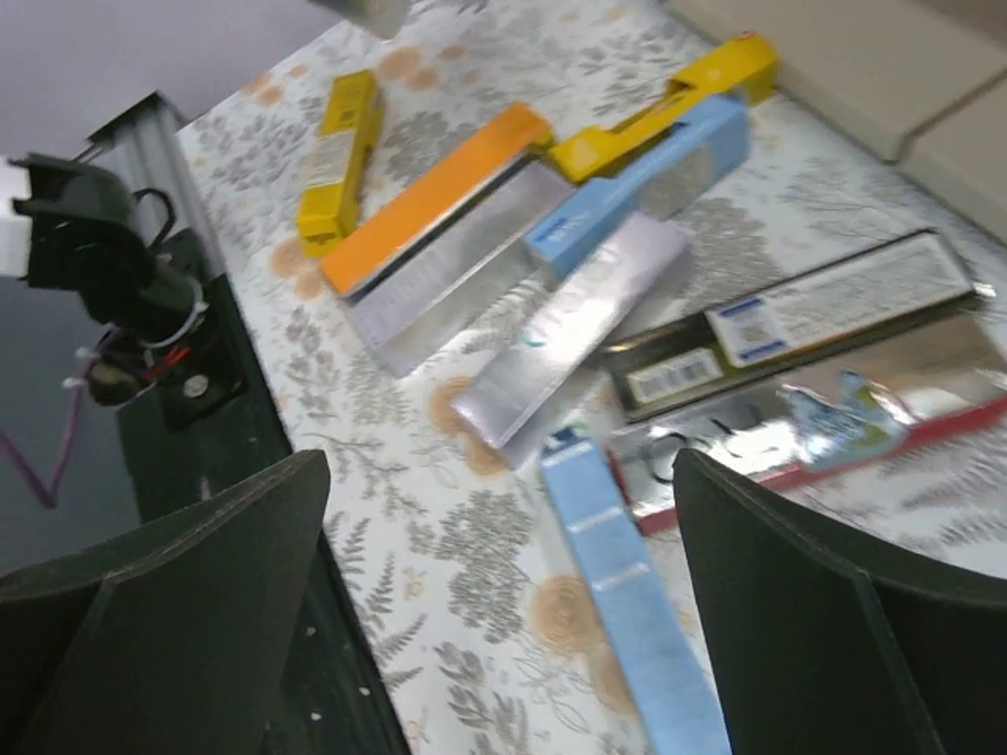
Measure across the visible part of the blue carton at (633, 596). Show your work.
Actual span ≈ 3.2 cm
Opposite edges: (598, 611), (663, 585)
Apparent span = √((663 - 598)² + (611 - 585)²) = 70 px
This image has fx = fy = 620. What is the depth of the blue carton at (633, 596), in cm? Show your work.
Distance = focal length · actual span / apparent span = 620 · 3.2 / 70 = 28.3 cm
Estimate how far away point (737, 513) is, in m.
0.11
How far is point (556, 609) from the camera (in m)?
0.33
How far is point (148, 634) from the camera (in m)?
0.08
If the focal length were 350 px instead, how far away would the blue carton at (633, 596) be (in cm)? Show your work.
Distance = focal length · actual span / apparent span = 350 · 3.2 / 70 = 16.0 cm
